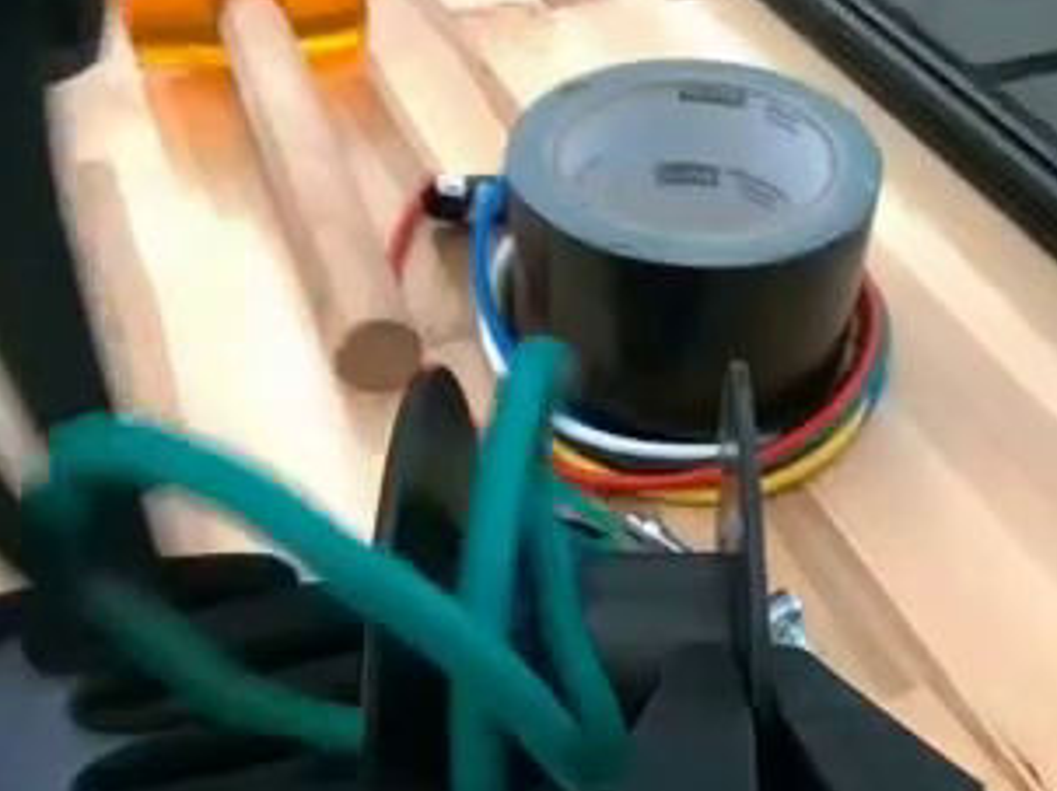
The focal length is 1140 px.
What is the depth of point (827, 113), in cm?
33.1
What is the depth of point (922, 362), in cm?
37.2
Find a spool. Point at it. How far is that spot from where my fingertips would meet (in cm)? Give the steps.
Where the fingertips would meet: pixel (742, 708), depth: about 10.9 cm
Spool: pixel (694, 173), depth: about 32.4 cm
Forward = object depth - fingertip depth = 32.4 - 10.9 = 21.5 cm
Right of the fingertips: about 0.7 cm
Down from the fingertips: about -11.6 cm
Total distance = sqrt(forward^2 + right^2 + down^2) = sqrt(21.5^2 + 0.7^2 + (-11.6)^2) = 24.4 cm
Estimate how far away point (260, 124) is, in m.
0.41
